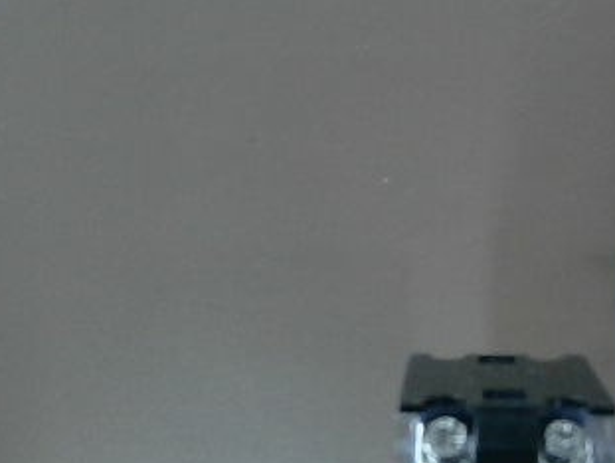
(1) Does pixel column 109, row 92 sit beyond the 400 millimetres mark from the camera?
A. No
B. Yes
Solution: A.
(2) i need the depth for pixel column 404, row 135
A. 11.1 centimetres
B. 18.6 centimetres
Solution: B.
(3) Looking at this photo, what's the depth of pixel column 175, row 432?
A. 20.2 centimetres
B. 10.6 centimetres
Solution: A.
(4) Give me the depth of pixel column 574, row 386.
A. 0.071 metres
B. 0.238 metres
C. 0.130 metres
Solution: C.
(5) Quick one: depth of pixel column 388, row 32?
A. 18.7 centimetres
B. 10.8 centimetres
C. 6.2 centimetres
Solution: A.
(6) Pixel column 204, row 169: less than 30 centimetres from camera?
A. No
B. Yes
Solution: B.
